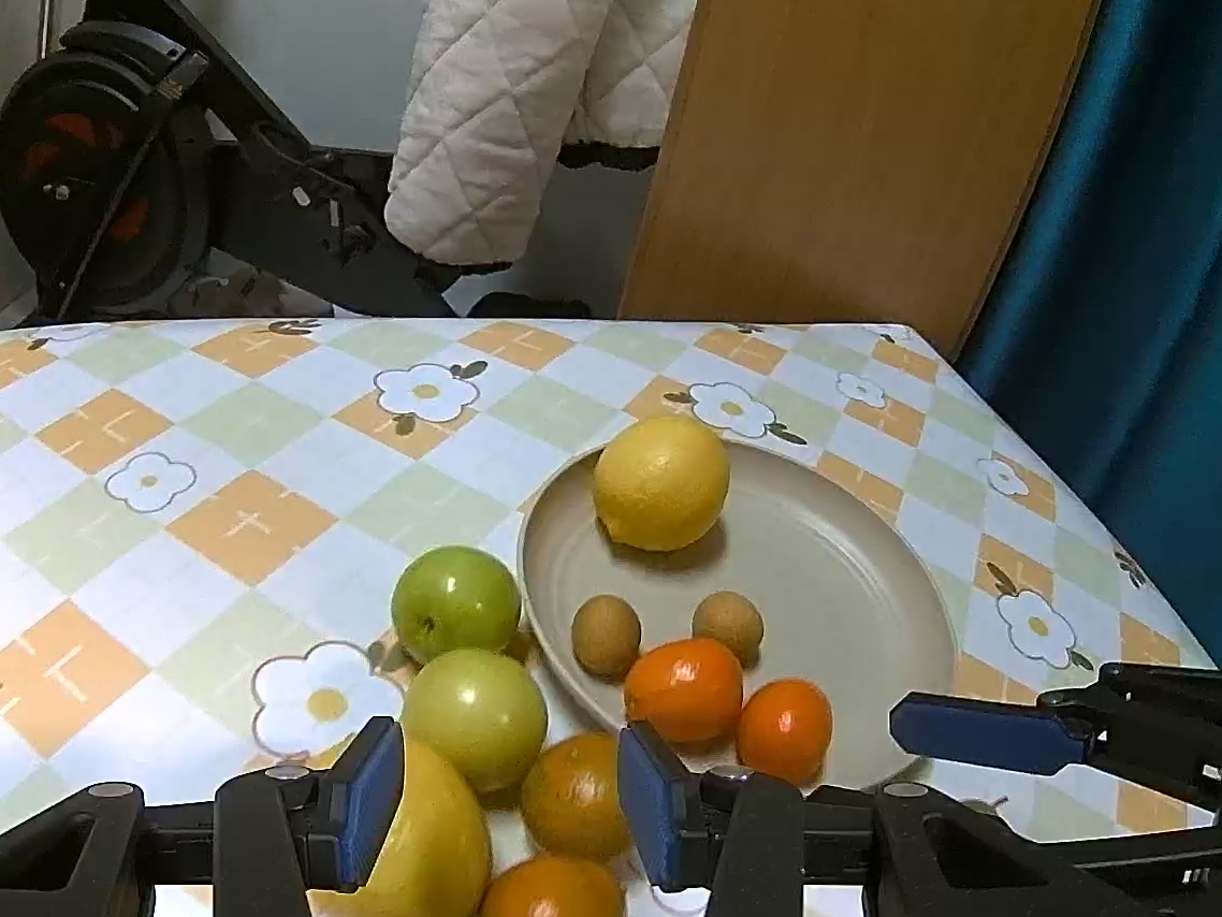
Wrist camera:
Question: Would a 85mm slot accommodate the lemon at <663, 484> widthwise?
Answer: yes

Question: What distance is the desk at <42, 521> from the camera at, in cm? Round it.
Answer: Maybe 32cm.

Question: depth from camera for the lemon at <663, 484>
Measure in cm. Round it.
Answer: I'd estimate 33cm.

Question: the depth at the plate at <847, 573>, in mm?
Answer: The depth is 364mm.

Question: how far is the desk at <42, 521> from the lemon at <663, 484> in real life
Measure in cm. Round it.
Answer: Close to 28cm.

